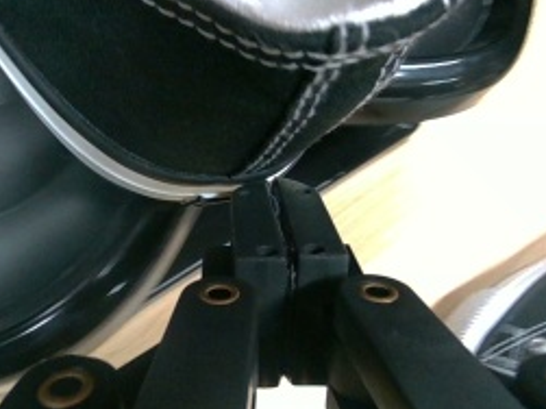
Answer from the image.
what depth is pixel (x=488, y=310) at
[centimetres] Answer in JSON. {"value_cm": 23}
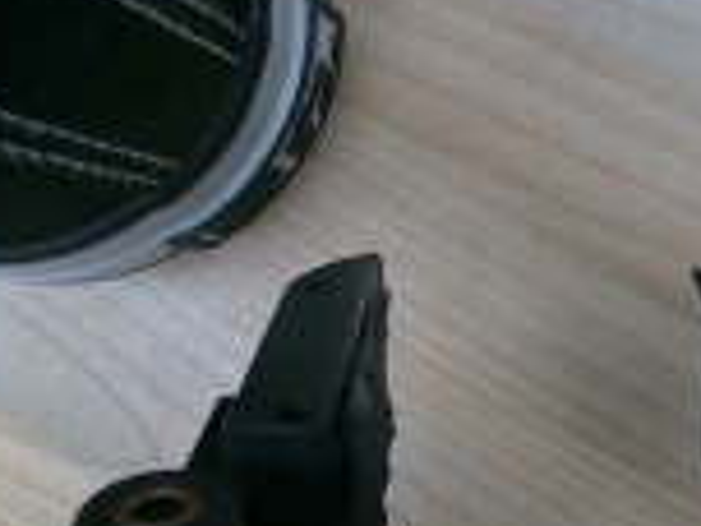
what depth is pixel (x=103, y=66) at
[centimetres] Answer in JSON. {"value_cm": 8}
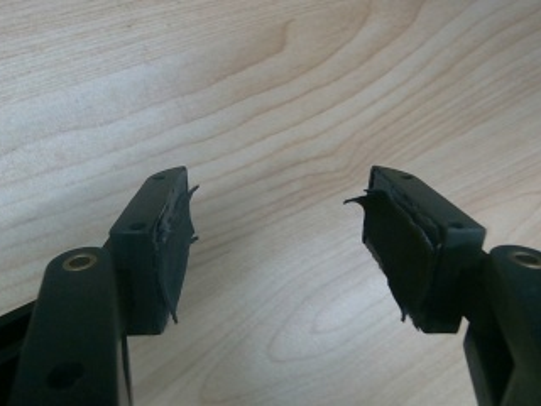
what depth is pixel (x=153, y=344) at
[centimetres] Answer in JSON. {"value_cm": 13}
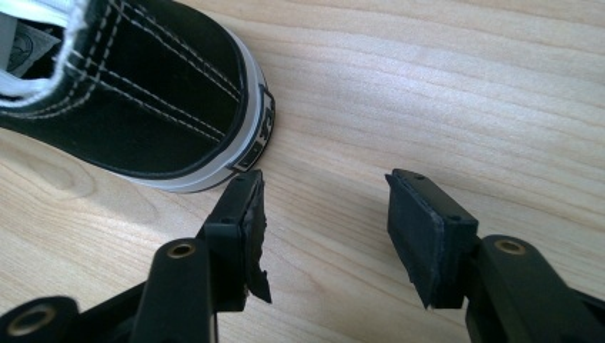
what depth is pixel (x=72, y=273) at
[centimetres] Answer in JSON. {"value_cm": 14}
